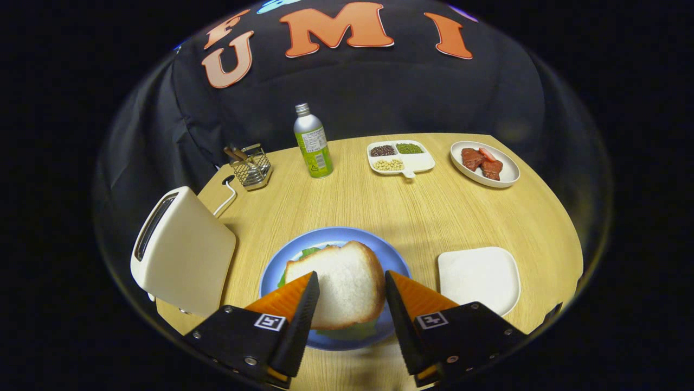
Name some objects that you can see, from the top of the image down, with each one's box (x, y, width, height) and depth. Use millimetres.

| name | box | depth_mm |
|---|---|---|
| green aluminum bottle | [294, 103, 39, 75] | 331 |
| white divided plate | [367, 140, 68, 38] | 403 |
| metal wire utensil basket | [230, 143, 44, 48] | 404 |
| red meat | [461, 148, 24, 24] | 369 |
| red meat | [481, 159, 22, 22] | 340 |
| blue plate | [260, 227, 151, 124] | 220 |
| sandwich | [285, 241, 100, 89] | 143 |

